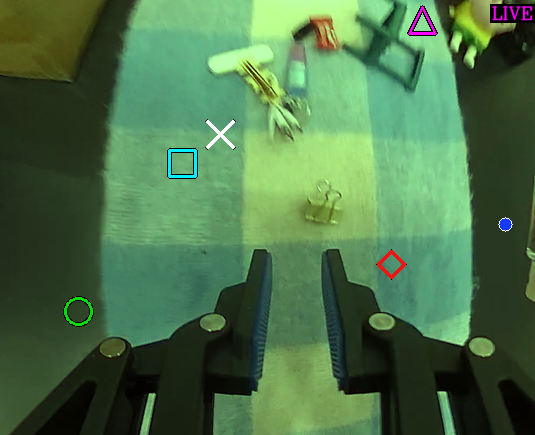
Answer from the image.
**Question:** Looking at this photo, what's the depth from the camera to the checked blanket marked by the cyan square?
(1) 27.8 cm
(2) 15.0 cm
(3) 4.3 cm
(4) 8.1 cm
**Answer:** 1

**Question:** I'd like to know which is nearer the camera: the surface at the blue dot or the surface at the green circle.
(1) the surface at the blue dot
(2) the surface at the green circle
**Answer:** 2

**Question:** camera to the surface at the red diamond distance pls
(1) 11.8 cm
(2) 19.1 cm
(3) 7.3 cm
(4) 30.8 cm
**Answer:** 4

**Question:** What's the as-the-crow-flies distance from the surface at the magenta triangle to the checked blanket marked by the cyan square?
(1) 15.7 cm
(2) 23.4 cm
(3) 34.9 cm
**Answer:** 3

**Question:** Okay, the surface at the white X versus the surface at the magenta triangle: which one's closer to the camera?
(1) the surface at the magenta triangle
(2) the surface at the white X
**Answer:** 2

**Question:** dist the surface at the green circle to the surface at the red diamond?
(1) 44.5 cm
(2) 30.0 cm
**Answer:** 2

